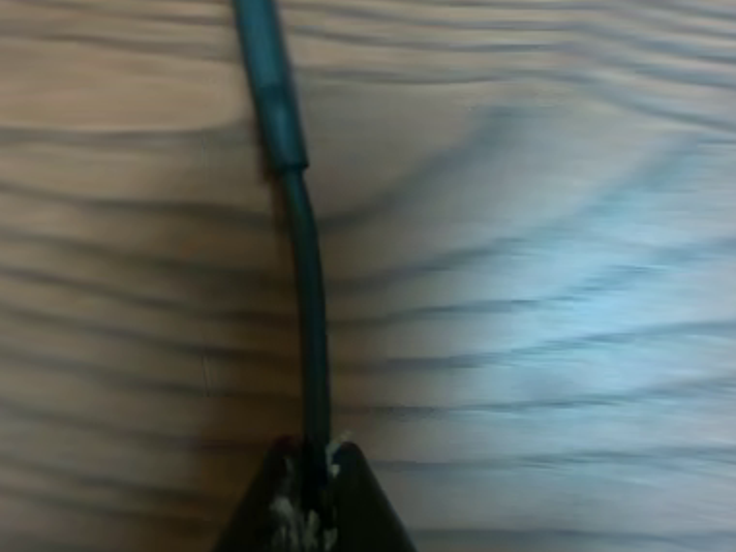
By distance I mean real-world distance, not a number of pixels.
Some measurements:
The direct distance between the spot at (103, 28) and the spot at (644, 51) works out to 3.7 inches.
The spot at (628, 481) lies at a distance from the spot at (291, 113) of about 3.1 inches.
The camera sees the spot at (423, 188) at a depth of 4.1 inches.
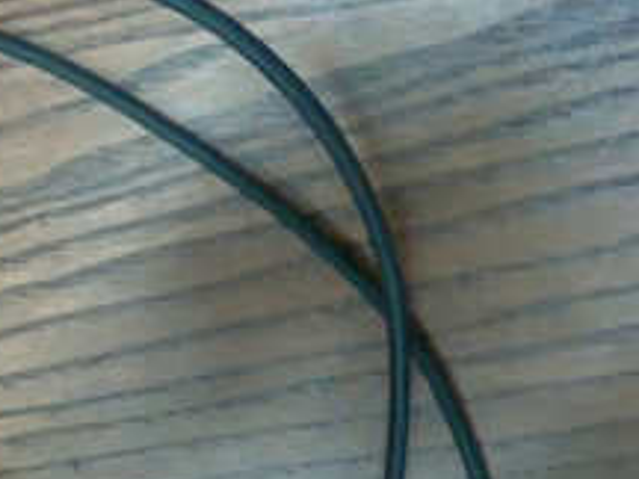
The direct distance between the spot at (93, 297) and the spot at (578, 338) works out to 4.1 inches.
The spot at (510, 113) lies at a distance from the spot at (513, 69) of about 0.3 inches.
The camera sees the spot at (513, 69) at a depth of 7.6 inches.
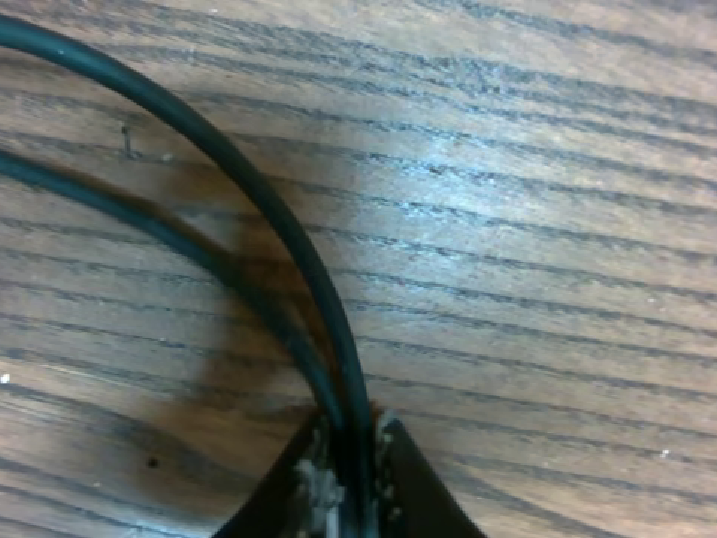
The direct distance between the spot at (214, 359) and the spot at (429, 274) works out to 1.8 inches.
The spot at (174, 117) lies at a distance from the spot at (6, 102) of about 1.2 inches.
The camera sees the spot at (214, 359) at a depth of 3.7 inches.
